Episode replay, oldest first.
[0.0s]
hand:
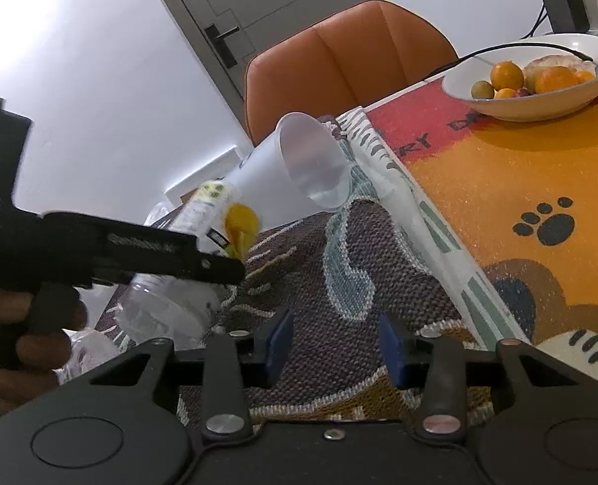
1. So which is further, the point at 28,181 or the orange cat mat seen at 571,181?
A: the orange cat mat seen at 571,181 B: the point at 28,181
B
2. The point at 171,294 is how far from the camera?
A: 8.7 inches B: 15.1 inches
A
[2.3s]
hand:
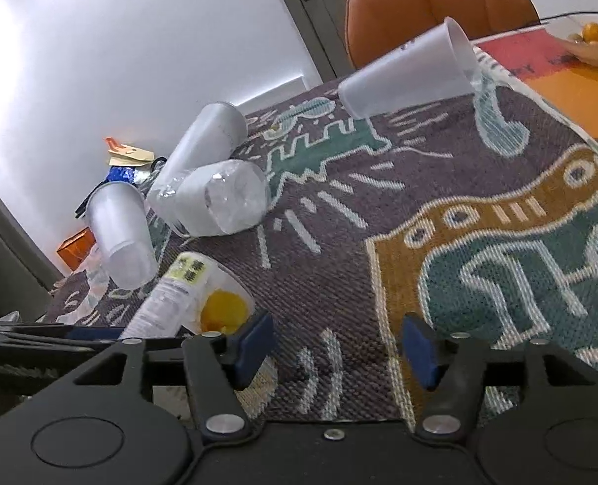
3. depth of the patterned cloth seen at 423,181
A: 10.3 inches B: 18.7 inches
A
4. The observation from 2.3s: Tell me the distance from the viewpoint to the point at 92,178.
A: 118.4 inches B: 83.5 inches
B
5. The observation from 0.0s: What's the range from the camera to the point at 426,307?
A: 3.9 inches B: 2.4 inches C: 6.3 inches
C
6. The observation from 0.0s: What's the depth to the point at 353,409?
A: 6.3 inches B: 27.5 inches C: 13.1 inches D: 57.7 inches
A
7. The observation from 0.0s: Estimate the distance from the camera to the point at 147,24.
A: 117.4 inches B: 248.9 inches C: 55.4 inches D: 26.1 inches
C
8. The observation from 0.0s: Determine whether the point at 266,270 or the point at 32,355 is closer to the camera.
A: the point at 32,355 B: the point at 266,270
A
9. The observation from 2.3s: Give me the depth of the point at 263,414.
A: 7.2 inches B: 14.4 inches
A
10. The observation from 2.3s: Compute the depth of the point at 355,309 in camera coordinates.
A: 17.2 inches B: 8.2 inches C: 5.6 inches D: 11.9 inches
B
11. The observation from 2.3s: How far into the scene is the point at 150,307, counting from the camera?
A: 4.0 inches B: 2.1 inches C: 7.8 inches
C
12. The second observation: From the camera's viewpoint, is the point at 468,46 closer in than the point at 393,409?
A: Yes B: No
B
